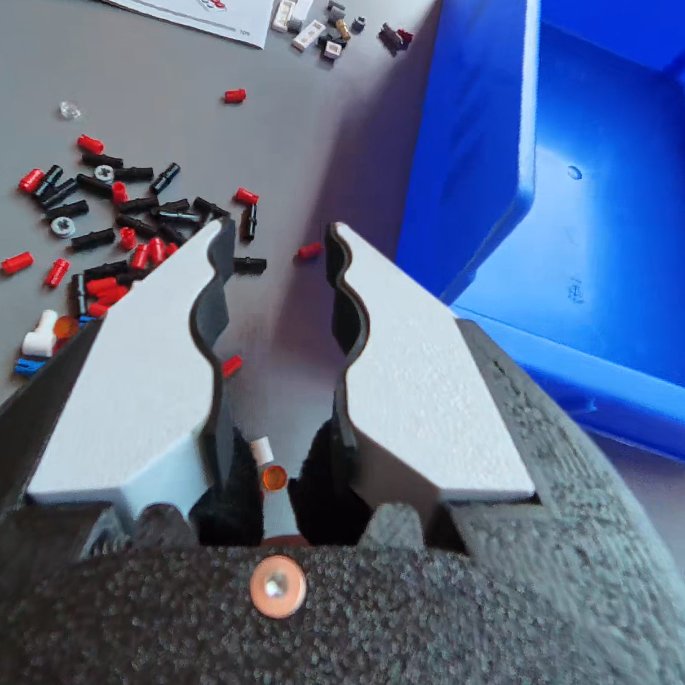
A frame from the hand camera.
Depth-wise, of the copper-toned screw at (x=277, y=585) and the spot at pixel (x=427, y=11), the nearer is the copper-toned screw at (x=277, y=585).
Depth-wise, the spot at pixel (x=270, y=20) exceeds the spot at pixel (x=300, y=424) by 0.051 m.
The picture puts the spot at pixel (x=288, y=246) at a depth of 0.193 m.
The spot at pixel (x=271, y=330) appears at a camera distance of 0.180 m.
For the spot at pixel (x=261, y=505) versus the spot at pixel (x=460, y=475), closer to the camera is the spot at pixel (x=460, y=475).
